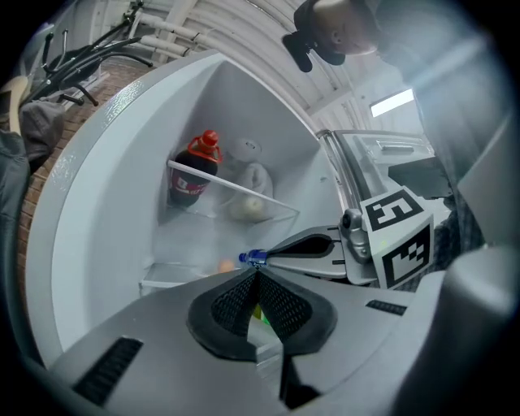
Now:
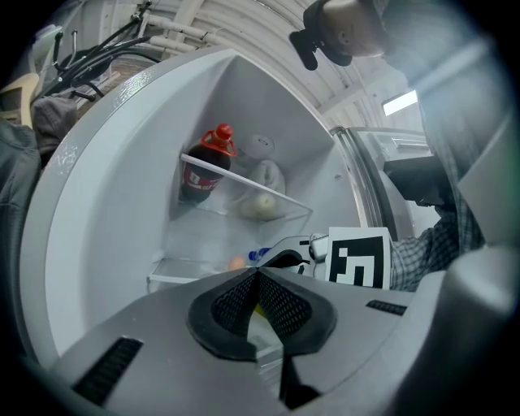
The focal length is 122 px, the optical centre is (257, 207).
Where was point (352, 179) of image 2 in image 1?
[337, 180]
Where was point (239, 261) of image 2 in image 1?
[228, 263]
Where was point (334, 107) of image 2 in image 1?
[322, 109]
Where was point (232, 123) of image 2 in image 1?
[219, 129]
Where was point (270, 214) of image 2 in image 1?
[258, 216]
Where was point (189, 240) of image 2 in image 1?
[179, 244]
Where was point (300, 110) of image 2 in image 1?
[286, 114]
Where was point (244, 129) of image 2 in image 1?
[231, 133]
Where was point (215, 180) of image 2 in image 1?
[203, 185]
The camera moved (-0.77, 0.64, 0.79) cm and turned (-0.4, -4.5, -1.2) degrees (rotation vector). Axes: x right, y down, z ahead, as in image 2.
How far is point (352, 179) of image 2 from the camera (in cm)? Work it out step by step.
In image 1: (337, 180)
Lens distortion: too large to triangulate
Depth by eye ~ 31.3 cm
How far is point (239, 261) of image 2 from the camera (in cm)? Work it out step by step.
In image 1: (228, 263)
Lens distortion: small
With the camera's turn undone = (228, 263) rotated by (0.4, 4.5, 1.2) degrees = (237, 261)
Disparity in x = 237 - 239 = -2 px, too small to triangulate
Depth by eye ~ 25.2 cm
